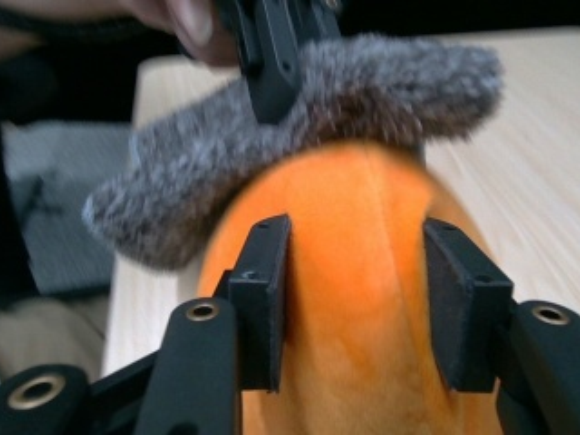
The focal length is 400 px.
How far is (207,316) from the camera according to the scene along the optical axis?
6.6cm

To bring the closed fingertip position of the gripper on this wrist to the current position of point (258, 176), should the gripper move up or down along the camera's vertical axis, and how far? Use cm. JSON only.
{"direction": "up", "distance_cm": 2.0}

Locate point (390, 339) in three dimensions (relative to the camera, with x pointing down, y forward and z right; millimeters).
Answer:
(25, 79, 21)

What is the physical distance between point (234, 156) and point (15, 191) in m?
1.456

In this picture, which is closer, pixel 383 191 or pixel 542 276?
pixel 383 191

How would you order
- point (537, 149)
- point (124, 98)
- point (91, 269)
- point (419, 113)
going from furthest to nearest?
point (124, 98) > point (91, 269) > point (537, 149) > point (419, 113)

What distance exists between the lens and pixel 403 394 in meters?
0.075

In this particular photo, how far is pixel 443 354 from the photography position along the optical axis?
0.075m

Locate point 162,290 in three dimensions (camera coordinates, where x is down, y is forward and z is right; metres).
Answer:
(0.043, 0.235, -0.074)

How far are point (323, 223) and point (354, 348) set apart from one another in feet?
0.097

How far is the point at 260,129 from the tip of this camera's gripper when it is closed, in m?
0.045

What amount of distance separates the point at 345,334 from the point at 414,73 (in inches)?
2.93

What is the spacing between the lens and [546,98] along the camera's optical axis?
0.392m

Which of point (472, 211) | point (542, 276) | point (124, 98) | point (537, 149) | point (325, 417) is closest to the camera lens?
point (325, 417)

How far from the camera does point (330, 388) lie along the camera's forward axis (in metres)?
0.078

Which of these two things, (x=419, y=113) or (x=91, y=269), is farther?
(x=91, y=269)

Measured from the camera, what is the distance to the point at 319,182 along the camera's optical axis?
0.384ft

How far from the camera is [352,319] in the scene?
0.096m

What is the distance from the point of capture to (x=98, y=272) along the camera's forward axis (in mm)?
1083

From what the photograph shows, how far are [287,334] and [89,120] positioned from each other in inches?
54.40

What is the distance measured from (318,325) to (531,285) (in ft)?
0.673

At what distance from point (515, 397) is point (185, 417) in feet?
0.175

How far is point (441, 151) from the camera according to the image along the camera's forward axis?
329mm

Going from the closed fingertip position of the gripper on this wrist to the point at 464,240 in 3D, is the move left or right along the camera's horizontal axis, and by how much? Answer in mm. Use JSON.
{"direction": "right", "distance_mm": 22}

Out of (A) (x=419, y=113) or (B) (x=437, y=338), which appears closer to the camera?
(B) (x=437, y=338)

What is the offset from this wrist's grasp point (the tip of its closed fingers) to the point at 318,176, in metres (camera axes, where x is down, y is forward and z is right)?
(-0.019, 0.007, -0.007)

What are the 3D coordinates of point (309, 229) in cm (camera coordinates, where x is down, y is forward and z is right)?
(0.3, 9.3, 0.5)
